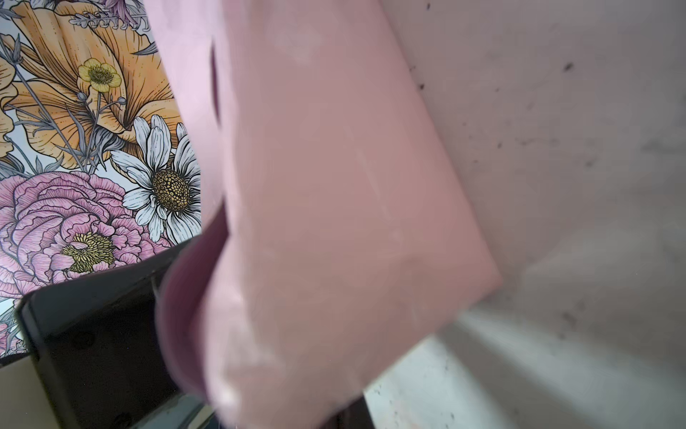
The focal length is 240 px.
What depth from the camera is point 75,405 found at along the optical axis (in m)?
0.100

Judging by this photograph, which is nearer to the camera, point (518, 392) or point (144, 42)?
point (518, 392)

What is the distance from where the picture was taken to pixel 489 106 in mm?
75

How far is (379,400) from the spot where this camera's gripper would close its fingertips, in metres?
0.052

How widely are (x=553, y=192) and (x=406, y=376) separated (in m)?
0.089

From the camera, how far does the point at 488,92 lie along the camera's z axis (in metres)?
0.075

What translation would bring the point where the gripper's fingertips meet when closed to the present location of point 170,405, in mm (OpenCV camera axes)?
(-66, 17, 3)

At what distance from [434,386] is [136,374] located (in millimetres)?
142

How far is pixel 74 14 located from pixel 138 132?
0.212 m

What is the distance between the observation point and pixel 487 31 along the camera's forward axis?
2.95 inches

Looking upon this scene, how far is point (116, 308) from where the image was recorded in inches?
4.43

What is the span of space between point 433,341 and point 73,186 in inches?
30.63

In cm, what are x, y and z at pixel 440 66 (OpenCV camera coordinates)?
(3.8, -5.6, 8.9)

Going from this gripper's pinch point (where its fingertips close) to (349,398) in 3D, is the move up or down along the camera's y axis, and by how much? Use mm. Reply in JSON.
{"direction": "up", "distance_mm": 27}

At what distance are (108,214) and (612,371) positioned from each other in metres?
0.809

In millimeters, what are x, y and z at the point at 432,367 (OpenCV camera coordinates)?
(39, 53, 97)

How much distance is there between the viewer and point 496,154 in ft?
0.240

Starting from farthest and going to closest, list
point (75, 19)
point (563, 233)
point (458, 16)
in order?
point (75, 19)
point (458, 16)
point (563, 233)

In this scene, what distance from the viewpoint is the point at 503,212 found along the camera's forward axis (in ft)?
0.238

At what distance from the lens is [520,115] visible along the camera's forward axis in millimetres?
68

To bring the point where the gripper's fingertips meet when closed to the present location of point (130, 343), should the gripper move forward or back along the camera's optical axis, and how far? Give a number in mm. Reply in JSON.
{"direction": "forward", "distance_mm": 30}

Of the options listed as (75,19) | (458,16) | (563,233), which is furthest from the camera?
(75,19)

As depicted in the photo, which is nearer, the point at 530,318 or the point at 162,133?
the point at 530,318

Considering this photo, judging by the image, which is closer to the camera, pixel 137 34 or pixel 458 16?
pixel 458 16

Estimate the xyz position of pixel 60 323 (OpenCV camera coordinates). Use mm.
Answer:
(-118, 38, 102)

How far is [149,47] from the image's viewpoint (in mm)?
541

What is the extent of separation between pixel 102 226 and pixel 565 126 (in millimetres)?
811
